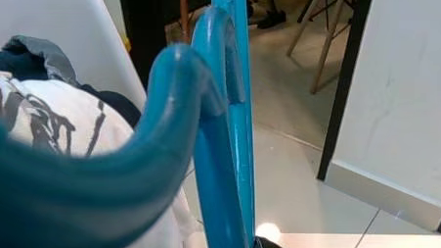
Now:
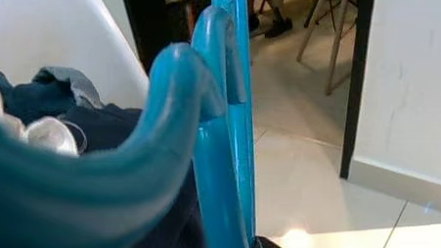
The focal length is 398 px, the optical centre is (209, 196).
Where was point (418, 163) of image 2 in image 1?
[394, 173]
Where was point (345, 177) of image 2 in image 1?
[322, 179]
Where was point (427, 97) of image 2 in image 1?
[411, 109]
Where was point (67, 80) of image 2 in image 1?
[41, 55]
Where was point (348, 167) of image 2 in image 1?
[326, 169]
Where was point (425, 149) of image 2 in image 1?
[403, 160]
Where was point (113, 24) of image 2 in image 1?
out of view
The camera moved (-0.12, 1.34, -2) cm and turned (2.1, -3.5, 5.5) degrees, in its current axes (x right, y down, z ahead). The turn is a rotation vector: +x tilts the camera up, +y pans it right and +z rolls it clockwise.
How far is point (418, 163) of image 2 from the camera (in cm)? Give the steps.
Match in image 1: (394, 173)
Lens distortion: small
Corrected for the turn = (394, 173) rotated by (-2.1, 3.5, -5.5) degrees = (421, 168)
Shift in y = 168 - 163 = 5 px, too small to triangulate
Depth by eye: about 99.8 cm
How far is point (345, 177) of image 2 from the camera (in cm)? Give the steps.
Match in image 1: (322, 179)
Lens distortion: small
Corrected for the turn = (322, 179) rotated by (-2.1, 3.5, -5.5) degrees = (347, 181)
Shift in y = 181 - 177 = 4 px, too small to triangulate
Depth by eye: about 114.3 cm
